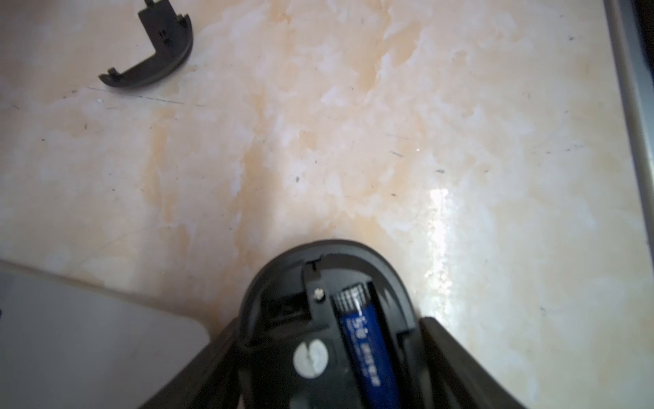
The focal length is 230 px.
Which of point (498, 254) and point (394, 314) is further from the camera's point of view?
point (498, 254)

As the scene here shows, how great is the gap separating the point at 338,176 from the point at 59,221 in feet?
0.45

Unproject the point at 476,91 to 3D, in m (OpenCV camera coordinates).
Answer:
(0.073, -0.052, 0.115)

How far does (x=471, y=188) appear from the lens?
0.11m

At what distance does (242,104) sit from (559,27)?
0.17 m

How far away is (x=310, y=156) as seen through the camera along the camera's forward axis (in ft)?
0.37

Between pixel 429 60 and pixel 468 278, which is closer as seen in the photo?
pixel 468 278

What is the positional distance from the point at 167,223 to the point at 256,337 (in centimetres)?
7.2

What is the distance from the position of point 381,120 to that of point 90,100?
0.16m

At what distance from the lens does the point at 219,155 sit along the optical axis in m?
0.12

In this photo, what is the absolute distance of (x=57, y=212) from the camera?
0.368 feet

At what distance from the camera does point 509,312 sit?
9.6 cm

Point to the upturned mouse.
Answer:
[318, 301]

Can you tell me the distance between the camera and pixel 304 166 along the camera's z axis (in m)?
0.11

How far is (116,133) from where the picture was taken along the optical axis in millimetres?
119

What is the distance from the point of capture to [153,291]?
103 millimetres

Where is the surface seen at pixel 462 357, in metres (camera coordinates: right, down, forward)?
(0.041, 0.045, 0.071)

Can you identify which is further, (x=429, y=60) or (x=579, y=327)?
(x=429, y=60)
